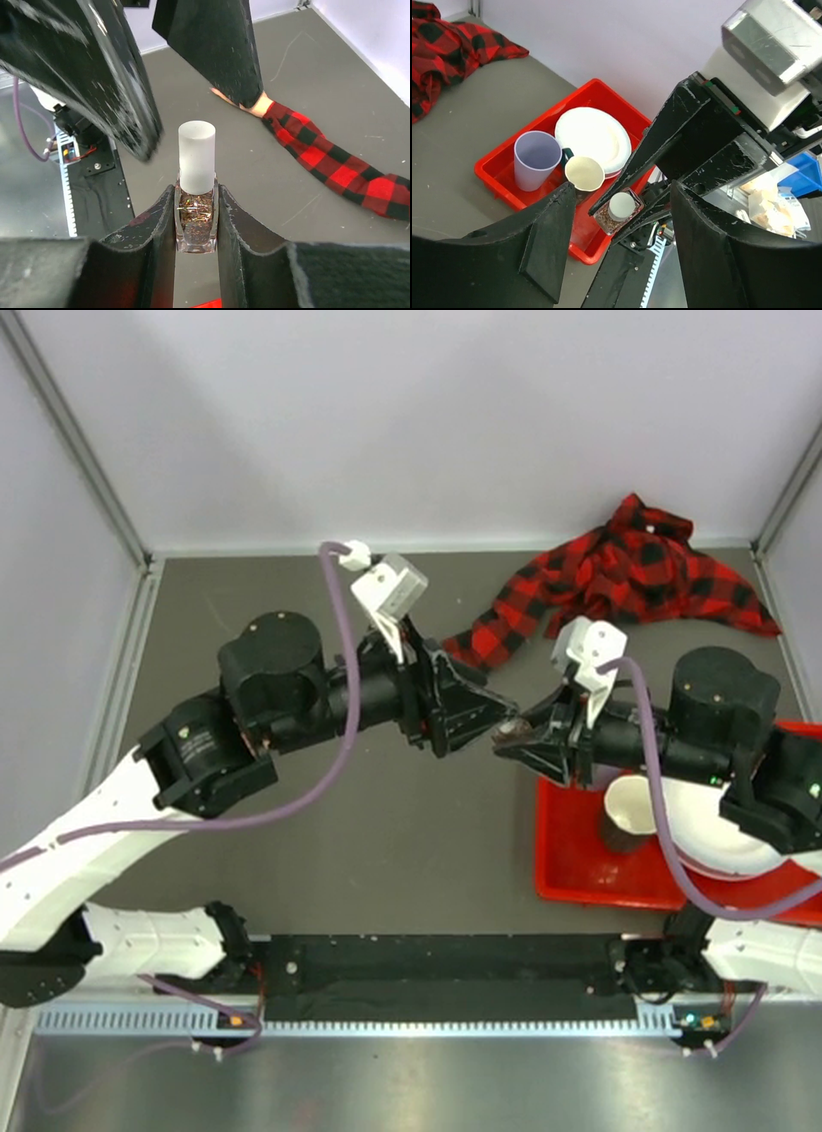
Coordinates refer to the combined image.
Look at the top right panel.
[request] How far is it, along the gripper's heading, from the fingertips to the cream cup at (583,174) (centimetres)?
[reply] 21.8 cm.
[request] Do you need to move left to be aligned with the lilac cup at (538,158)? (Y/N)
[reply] Y.
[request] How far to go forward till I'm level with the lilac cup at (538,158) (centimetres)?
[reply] 25.3 cm.
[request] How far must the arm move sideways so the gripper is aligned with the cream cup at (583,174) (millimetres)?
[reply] Left: 79 mm.
